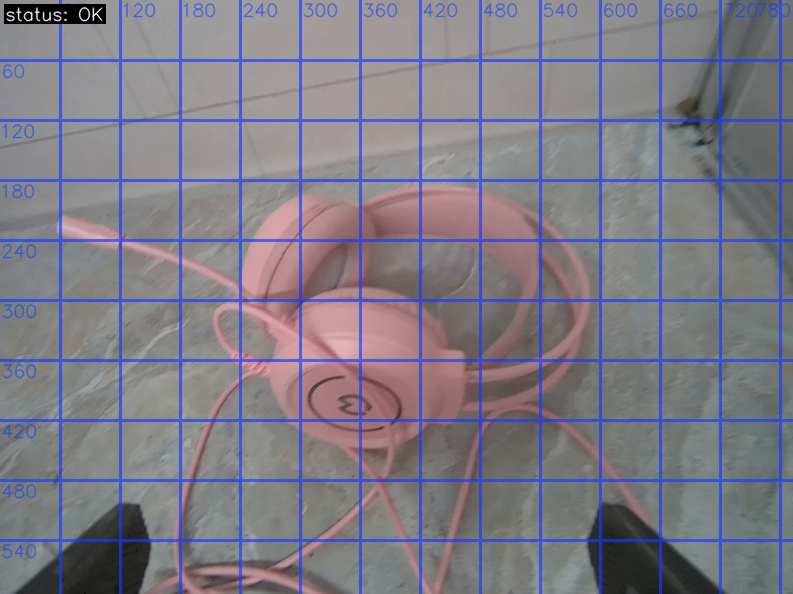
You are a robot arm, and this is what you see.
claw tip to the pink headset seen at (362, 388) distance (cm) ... 13.8
